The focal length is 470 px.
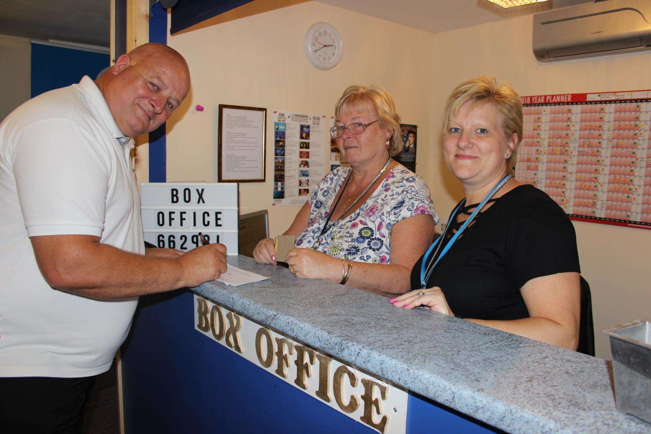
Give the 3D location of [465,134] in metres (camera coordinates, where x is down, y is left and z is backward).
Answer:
(-0.27, -0.46, -1.53)

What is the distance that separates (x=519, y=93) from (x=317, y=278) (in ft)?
9.43

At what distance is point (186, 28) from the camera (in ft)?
8.04

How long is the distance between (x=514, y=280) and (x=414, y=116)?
2982 millimetres

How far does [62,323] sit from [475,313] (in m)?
1.16

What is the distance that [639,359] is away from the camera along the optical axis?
59cm

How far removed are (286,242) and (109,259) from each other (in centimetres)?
62

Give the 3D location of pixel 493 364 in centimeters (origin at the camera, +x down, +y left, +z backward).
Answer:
(26, -29, -81)

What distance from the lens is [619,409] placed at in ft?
2.13

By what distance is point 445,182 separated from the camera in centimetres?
408

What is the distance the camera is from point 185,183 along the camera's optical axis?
189cm

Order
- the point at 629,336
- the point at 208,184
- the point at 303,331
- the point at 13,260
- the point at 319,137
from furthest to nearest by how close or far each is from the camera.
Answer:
the point at 319,137 → the point at 208,184 → the point at 13,260 → the point at 303,331 → the point at 629,336

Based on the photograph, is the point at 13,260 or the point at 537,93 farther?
the point at 537,93

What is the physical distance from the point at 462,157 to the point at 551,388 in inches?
36.4

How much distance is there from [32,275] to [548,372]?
49.2 inches

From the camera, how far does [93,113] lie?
1.30 meters

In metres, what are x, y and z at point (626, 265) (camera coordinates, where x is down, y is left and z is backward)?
(0.32, -1.98, -3.05)

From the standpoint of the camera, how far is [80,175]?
110 centimetres

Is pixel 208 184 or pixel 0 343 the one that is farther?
pixel 208 184

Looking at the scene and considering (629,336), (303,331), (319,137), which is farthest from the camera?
(319,137)

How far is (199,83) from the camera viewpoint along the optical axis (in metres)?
2.74

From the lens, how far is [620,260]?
3.09 m

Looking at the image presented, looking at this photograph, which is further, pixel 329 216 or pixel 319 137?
pixel 319 137
